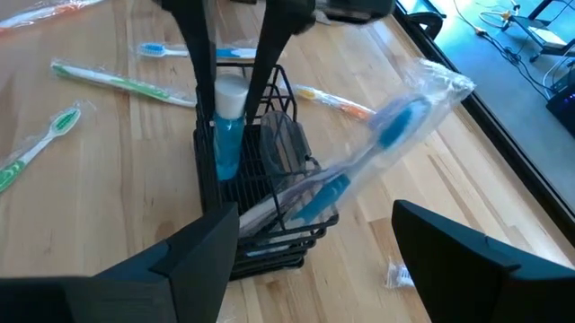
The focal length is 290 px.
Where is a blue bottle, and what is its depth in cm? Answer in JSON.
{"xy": [232, 85], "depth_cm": 18.3}
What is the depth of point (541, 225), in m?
0.377
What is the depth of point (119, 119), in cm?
29.9
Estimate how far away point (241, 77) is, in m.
0.189
